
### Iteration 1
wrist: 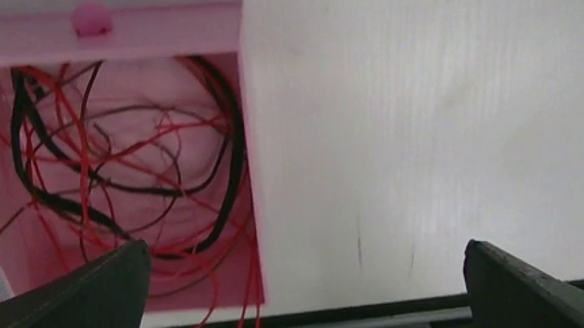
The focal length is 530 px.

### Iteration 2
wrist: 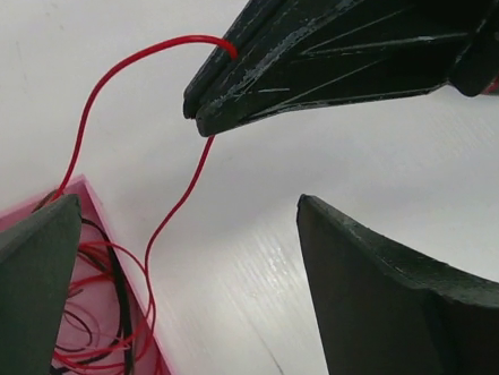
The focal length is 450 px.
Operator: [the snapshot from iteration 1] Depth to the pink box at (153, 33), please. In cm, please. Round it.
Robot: 25 cm
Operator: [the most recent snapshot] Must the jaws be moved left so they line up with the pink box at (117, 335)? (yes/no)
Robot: Yes
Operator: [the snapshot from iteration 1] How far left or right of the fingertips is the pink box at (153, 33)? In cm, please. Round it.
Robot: Left: 7 cm
